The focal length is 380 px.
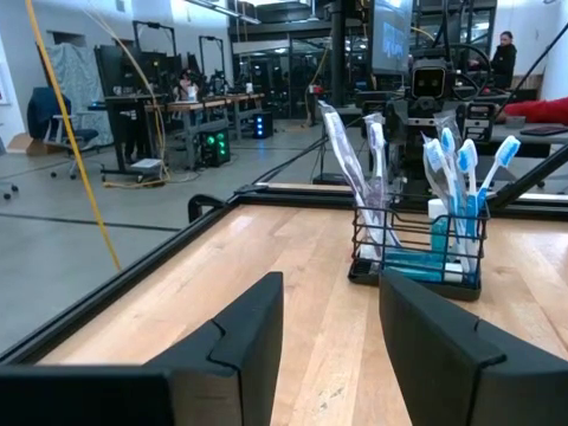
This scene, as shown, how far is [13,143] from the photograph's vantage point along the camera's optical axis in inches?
204.17

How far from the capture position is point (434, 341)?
0.071 metres

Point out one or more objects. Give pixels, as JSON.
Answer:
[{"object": "cup", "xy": [417, 246]}]

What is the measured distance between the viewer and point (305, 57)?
5663mm

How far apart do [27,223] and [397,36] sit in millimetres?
3400

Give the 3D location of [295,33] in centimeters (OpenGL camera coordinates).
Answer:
(16.8, 262.2, -560.7)

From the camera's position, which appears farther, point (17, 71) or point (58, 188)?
point (17, 71)

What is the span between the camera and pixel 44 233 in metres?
3.120

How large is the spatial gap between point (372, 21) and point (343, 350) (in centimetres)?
120.1

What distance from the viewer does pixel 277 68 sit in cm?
576.0

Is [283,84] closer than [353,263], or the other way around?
[353,263]

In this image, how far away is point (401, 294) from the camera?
0.286 ft

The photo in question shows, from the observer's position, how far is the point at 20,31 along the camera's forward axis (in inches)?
196.25

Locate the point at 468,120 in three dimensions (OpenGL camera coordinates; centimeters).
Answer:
(26.1, 13.2, -53.6)

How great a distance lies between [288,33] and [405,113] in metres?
5.661

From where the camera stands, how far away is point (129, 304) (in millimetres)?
462

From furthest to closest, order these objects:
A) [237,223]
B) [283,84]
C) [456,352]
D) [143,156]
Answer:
[283,84] → [143,156] → [237,223] → [456,352]

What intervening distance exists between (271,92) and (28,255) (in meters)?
4.141
